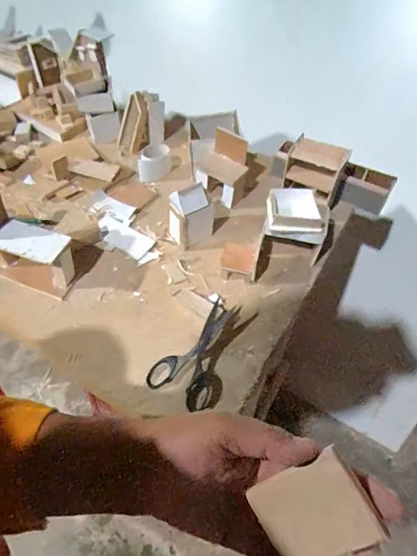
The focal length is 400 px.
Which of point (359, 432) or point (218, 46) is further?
point (359, 432)

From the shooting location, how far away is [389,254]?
3.491 ft

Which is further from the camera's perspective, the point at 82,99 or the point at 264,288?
the point at 82,99

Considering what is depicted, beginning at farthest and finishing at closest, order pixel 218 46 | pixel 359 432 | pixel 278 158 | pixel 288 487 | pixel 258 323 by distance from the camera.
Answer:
pixel 359 432, pixel 218 46, pixel 278 158, pixel 258 323, pixel 288 487

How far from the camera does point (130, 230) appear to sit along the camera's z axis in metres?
0.645

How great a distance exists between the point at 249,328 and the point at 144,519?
0.816 metres

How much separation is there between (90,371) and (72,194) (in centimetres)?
32.8

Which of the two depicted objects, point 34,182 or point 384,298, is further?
point 384,298

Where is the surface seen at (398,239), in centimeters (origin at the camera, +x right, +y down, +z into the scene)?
(47.7, -9.9, 104.0)

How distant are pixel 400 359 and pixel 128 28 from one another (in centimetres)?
111.4

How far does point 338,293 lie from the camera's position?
114.8 cm

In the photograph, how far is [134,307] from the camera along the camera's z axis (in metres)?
0.567

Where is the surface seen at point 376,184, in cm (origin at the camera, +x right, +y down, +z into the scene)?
(27.4, -15.4, 67.3)

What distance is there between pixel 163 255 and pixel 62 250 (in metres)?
0.159

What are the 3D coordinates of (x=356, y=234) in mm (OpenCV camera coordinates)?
(386, -115, 1078)

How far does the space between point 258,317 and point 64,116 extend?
53.8cm

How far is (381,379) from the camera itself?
1134 mm

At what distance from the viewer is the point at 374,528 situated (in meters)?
0.218

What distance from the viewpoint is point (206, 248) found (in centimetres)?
63.5

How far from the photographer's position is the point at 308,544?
0.236m

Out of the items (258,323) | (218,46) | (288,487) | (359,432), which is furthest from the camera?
(359,432)

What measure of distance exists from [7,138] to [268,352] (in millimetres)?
630

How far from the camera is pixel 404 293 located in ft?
3.512
